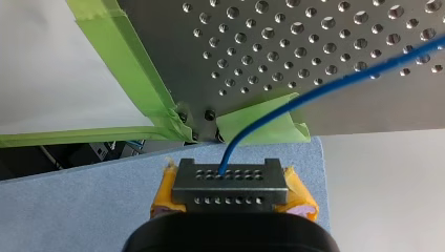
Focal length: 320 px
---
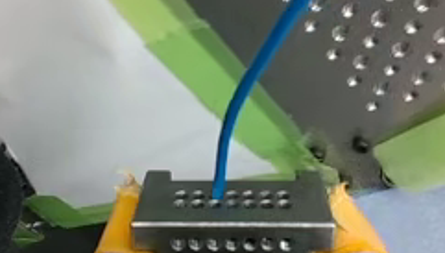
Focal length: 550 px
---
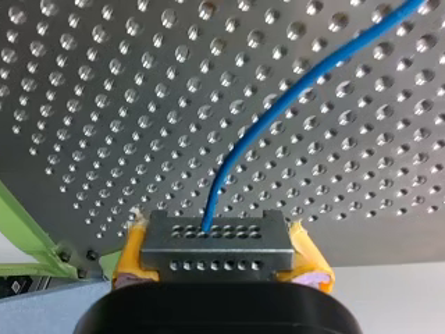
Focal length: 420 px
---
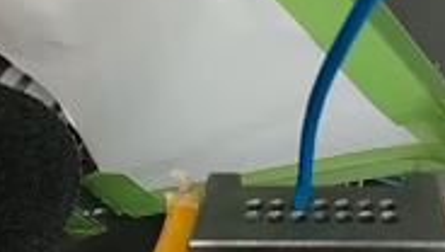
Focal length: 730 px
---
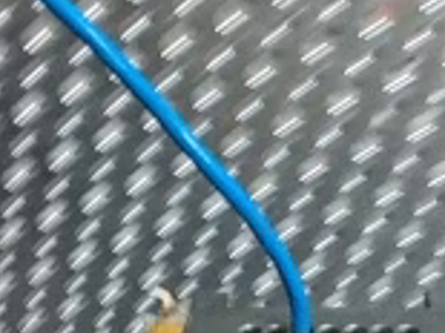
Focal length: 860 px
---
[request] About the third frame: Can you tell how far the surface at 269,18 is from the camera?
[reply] approx. 0.210 metres
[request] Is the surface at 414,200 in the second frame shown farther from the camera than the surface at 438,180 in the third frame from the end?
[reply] yep
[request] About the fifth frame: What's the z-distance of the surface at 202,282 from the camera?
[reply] approx. 0.338 metres
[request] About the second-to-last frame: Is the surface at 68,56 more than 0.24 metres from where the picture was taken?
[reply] yep
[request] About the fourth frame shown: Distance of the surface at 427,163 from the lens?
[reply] approx. 0.374 metres
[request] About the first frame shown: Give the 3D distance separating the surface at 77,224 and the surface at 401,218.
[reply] approx. 0.612 metres
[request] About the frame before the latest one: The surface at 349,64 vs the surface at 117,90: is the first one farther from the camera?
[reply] nope
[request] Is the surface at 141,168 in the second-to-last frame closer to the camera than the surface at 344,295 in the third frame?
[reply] nope
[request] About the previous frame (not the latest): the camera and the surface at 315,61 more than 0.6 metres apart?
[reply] nope
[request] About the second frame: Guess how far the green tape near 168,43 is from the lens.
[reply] approx. 0.300 metres
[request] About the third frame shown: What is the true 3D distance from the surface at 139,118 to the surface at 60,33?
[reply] approx. 0.066 metres
